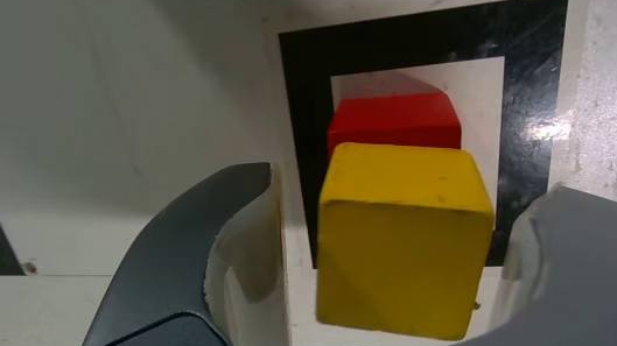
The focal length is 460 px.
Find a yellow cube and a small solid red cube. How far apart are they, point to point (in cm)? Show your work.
Yellow cube: at (405, 211), depth ≈ 9.8 cm
Small solid red cube: at (415, 120), depth ≈ 14.1 cm
Difference in the image plane ≈ 3.2 cm
Depth difference = 14.1 − 9.8 = 4.3 cm
Straight-line distance = √(difference in the image plane² + depth difference²) = √(3.2² + 4.3²) = 5.4 cm
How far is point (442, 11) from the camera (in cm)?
15.5
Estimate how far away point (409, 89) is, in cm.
16.9
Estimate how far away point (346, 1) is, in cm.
16.0
